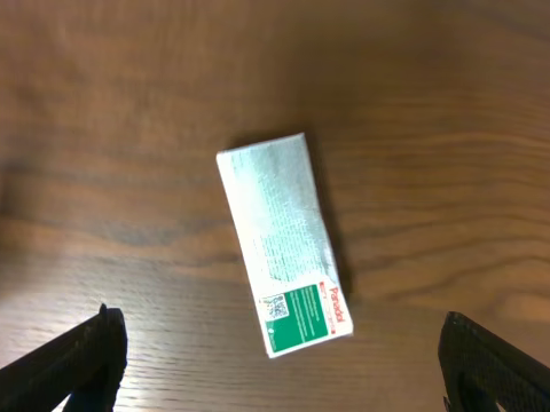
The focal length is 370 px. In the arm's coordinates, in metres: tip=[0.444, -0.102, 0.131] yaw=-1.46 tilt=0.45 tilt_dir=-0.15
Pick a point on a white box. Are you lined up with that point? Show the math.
White box: at (284, 243)
Going straight down, the gripper lands at: (256, 268)
Gap right in the picture: about 0.016 m
Gap up in the picture: about 0.014 m
Picture right, in the arm's axes = (cos(yaw), sin(yaw)) = (cos(-1.46), sin(-1.46)) = (0.111, -0.994)
Picture up, in the arm's axes = (-sin(yaw), cos(yaw)) = (0.994, 0.111)
Move = gap right * picture right + gap up * picture up = 0.016 * (0.111, -0.994) + 0.014 * (0.994, 0.111) = (0.016, -0.014) m
New position = tip + move = (0.444, -0.102) + (0.016, -0.014) = (0.460, -0.116) m
Distance to move = sqrt(0.016^2 + (-0.014)^2) = 0.021 m
Lined up (within 0.02 m)? 0.021 >= 0.02, so no
